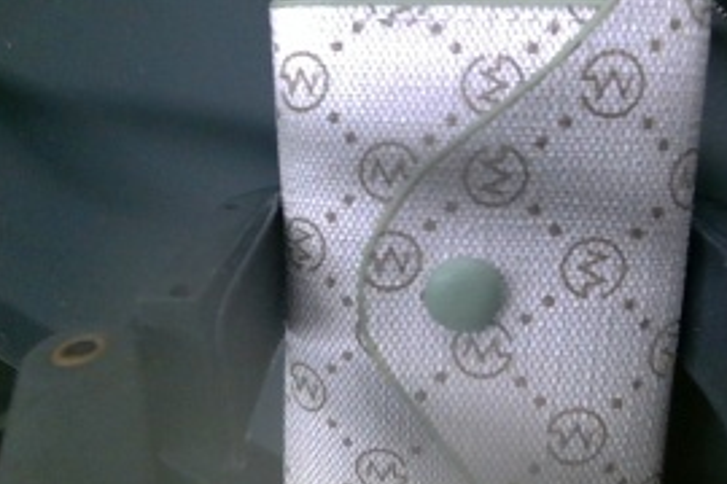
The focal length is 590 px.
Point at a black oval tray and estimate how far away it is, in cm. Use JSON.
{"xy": [47, 111], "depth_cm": 17.3}
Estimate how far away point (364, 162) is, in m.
0.076
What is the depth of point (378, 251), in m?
0.078
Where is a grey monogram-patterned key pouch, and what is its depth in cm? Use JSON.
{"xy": [480, 138], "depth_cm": 7.3}
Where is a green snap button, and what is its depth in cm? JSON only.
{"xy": [464, 297], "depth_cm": 7.7}
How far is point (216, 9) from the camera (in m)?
0.144
